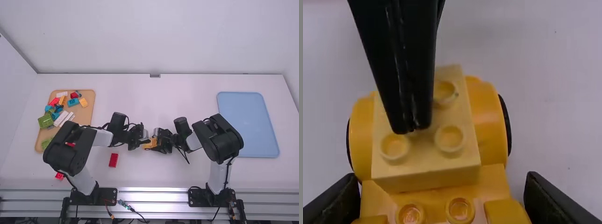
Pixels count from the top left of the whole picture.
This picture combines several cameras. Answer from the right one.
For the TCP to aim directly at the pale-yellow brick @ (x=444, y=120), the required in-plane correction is 0.0 cm to the right and 3.1 cm up.
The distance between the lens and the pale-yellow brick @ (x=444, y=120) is 7.9 cm.
